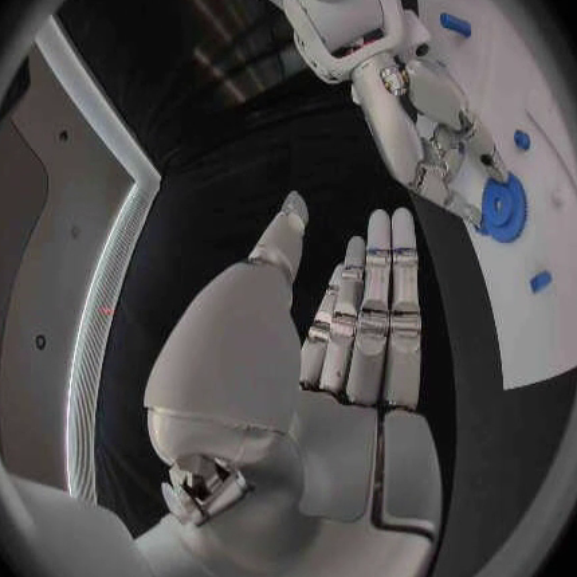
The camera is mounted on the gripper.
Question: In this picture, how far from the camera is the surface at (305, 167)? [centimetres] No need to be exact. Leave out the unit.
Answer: 76

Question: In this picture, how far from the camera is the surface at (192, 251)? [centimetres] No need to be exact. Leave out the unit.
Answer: 78

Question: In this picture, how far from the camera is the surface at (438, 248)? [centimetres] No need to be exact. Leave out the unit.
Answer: 23

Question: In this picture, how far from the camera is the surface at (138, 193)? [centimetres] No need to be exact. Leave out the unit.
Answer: 105

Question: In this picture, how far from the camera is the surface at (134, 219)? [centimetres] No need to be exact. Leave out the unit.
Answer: 102

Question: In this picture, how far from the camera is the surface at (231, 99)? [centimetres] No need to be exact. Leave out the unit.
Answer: 95

